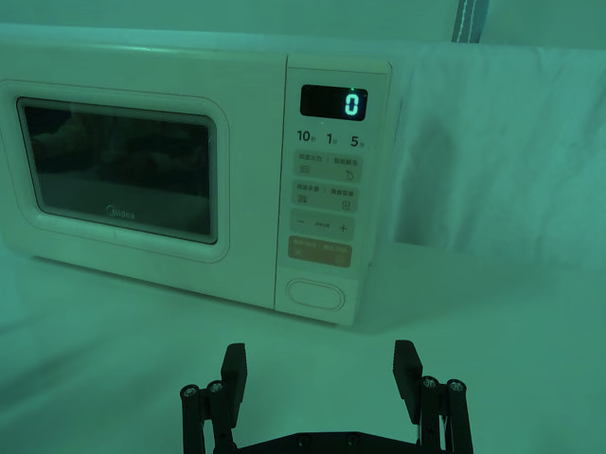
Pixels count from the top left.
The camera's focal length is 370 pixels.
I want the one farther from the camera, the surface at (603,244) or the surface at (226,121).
the surface at (603,244)
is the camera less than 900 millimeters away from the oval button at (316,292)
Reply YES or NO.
YES
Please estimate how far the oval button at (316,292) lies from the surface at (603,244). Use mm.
533 millimeters
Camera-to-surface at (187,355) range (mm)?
331 millimeters
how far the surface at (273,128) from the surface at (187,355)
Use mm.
212 millimeters
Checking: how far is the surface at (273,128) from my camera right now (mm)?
310 millimeters
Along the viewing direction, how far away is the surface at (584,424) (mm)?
295 millimeters
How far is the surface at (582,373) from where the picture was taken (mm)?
348 millimeters
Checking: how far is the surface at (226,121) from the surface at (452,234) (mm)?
471 millimeters
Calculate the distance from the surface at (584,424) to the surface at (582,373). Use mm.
69 millimeters
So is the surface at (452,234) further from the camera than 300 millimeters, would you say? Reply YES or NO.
YES
